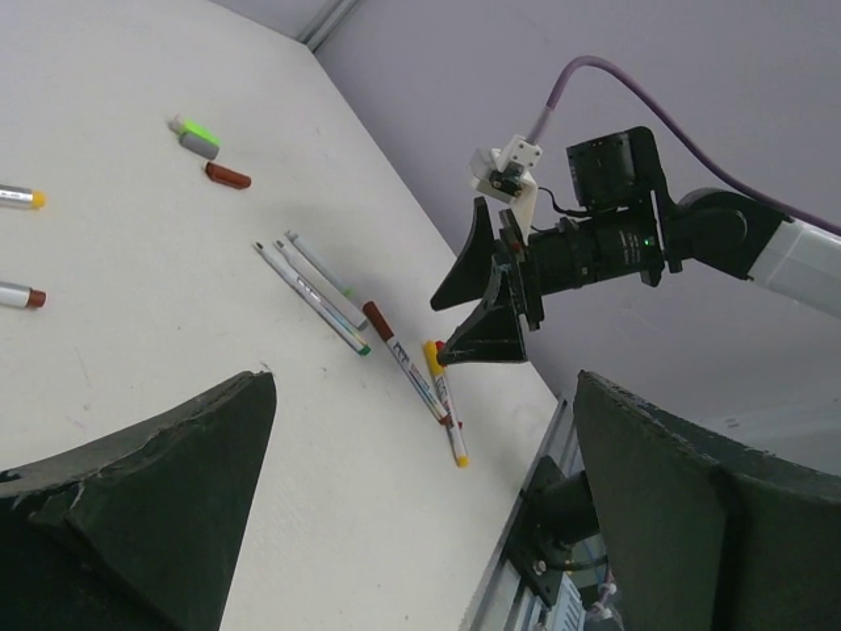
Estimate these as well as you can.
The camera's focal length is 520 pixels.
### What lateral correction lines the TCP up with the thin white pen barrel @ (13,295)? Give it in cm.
Left 20.5 cm.

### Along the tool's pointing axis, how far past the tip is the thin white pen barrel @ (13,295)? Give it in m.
Roughly 0.088 m.

